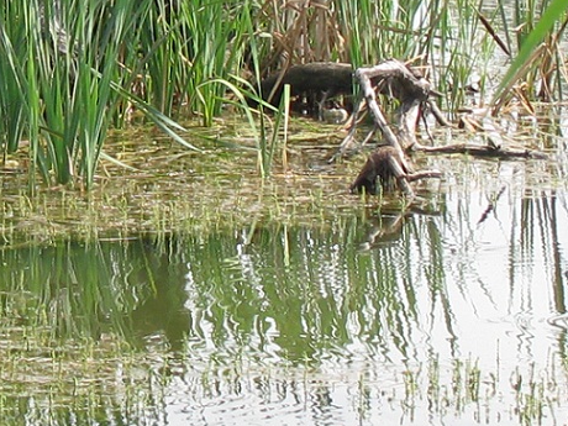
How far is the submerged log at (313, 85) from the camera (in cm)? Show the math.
Edges: (260, 85), (353, 77)
Real size ≈ 31.4 cm
Size in pixels = √((353 − 260)² + (85 − 77)²) = 93 px
Focal length ≈ 3310 px
Depth = focal length × real size / size in pixels = 3310 × 31.4 / 93 = 1117.6 cm
